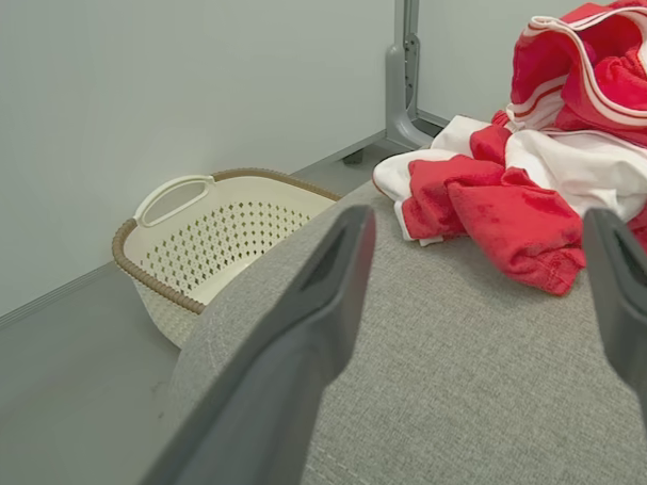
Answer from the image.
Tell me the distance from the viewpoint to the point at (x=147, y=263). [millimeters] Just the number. 721
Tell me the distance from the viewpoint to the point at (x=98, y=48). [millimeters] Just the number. 611
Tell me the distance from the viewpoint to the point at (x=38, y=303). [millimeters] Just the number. 709
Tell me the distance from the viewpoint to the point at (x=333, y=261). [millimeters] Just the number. 93
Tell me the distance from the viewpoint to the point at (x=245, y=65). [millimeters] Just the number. 740
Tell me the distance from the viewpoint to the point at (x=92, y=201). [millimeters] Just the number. 690
